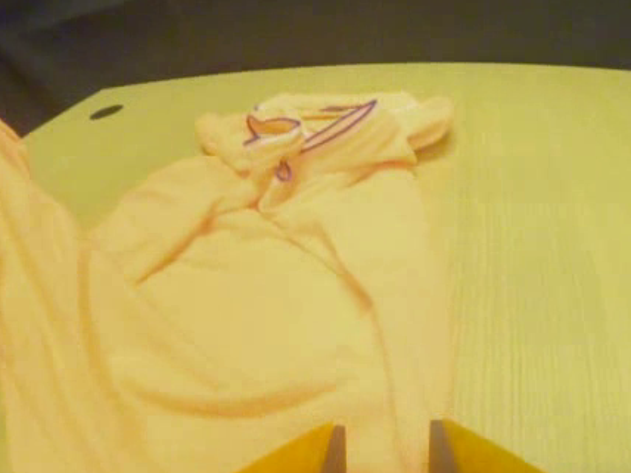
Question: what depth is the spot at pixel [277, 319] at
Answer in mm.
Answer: approximately 245 mm

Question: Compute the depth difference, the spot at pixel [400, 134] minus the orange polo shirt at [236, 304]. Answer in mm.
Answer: approximately 76 mm

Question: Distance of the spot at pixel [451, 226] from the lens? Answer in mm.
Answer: approximately 289 mm

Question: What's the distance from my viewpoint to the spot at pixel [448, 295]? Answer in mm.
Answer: approximately 238 mm

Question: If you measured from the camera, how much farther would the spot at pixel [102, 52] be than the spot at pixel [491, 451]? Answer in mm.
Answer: approximately 649 mm

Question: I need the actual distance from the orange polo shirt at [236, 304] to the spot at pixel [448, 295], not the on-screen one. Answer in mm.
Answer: approximately 116 mm

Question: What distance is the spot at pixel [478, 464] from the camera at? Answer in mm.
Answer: approximately 110 mm

